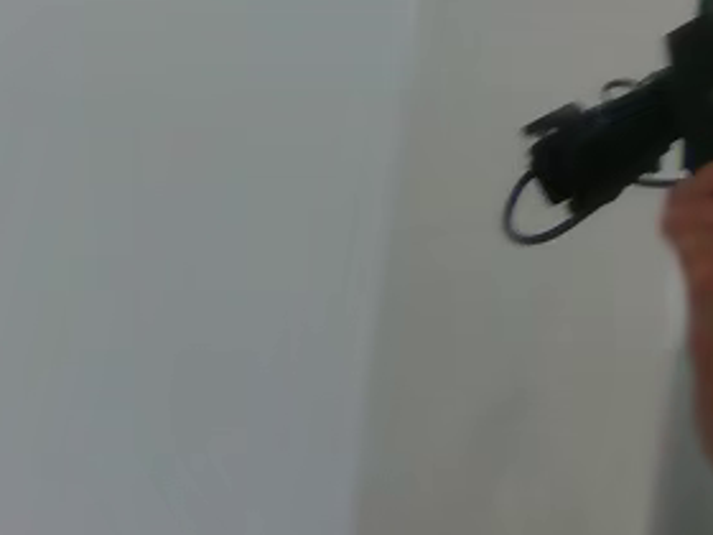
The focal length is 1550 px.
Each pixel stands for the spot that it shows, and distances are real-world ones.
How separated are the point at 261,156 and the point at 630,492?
1043 mm

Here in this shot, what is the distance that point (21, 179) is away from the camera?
819 mm

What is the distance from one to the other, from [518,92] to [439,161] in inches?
4.91

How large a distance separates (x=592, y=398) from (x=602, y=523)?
139mm

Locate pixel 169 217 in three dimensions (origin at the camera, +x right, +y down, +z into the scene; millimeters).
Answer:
(-99, -27, 820)

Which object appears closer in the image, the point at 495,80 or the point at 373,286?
the point at 373,286

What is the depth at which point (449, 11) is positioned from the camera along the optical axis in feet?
6.19

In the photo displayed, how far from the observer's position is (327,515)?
792 mm

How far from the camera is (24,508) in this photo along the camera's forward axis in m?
0.78

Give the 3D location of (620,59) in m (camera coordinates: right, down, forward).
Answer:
(0.309, -0.246, 1.867)

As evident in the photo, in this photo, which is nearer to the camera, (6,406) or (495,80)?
(6,406)

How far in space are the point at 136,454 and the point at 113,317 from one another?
7.3 cm

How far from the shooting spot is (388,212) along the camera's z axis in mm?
828

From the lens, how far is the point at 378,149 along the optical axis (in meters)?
0.83

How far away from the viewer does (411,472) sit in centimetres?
177.6

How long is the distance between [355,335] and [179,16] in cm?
20.0

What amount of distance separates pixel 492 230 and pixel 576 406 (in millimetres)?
225

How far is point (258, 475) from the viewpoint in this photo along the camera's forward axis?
79.4 cm

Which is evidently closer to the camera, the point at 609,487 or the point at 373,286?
the point at 373,286

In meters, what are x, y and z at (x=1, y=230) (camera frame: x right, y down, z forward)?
(-0.188, -0.020, 0.812)

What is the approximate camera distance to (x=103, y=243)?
32.07 inches
